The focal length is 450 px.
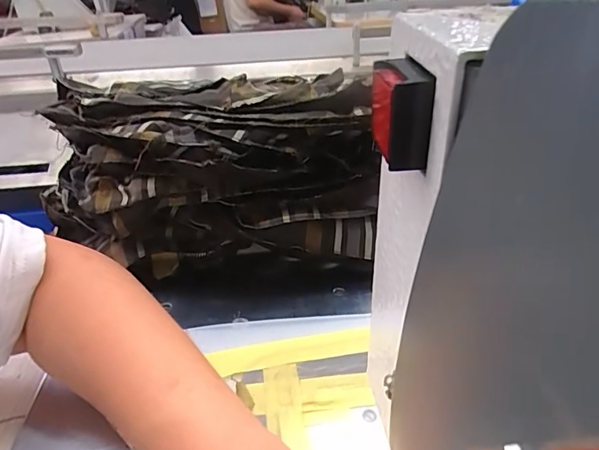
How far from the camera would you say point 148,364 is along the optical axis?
9.88 inches

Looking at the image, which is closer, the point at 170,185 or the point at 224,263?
the point at 170,185

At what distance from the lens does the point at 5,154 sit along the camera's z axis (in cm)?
102.4

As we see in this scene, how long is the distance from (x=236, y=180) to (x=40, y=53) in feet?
3.20

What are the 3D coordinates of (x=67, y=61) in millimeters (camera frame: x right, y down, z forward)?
(-544, -384, 1063)

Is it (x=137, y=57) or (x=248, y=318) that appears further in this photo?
(x=137, y=57)

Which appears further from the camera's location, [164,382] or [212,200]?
[212,200]

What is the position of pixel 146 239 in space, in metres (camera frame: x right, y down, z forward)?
(-0.139, 0.013, 0.411)

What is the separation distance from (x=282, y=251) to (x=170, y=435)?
0.795 ft

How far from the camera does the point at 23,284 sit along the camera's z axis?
280mm

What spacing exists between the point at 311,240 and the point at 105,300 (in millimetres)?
180

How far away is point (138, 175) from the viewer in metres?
0.38

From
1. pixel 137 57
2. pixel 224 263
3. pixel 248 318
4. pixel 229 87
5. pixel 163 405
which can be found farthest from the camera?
pixel 137 57

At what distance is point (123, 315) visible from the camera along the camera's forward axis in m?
0.28

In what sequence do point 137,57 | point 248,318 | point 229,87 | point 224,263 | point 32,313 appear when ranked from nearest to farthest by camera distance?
point 32,313
point 248,318
point 229,87
point 224,263
point 137,57

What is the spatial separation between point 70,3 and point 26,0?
0.18 metres

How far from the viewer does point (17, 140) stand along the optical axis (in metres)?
1.03

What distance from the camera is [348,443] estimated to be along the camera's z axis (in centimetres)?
28.2

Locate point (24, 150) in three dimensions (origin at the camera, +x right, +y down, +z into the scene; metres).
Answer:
(-0.614, -0.166, 1.011)

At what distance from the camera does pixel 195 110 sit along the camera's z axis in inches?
14.75

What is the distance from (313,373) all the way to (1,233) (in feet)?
0.74

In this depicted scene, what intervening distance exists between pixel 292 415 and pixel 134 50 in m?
1.52

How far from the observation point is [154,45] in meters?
1.52
